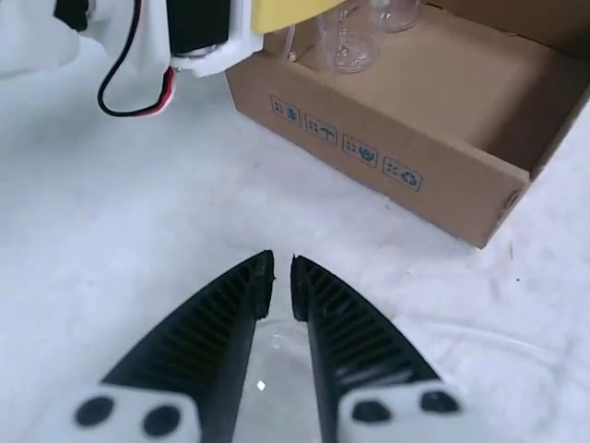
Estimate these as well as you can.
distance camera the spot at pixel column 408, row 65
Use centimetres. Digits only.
28.4
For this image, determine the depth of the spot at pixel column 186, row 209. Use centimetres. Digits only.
23.8
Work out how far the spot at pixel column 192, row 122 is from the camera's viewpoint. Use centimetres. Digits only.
27.7
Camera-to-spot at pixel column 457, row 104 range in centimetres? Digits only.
26.1
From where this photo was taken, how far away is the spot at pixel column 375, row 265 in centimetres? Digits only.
21.2
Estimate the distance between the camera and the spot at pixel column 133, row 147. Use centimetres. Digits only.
26.8
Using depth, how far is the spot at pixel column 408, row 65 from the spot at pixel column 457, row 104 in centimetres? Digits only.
4.7
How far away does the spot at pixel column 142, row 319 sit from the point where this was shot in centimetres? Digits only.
20.6
